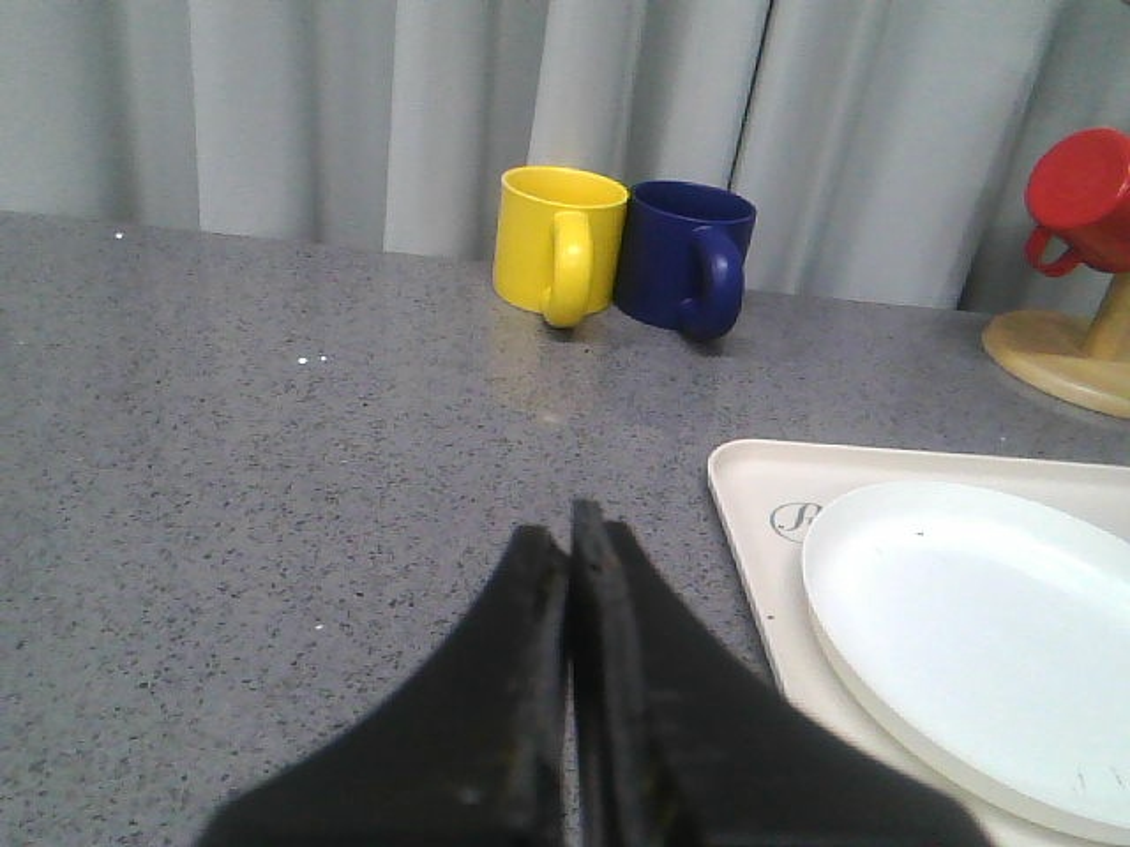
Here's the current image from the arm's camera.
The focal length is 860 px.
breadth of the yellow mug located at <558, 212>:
3.2 in.
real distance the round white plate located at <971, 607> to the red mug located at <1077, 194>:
11.2 in.
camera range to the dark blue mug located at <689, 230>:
22.2 in.
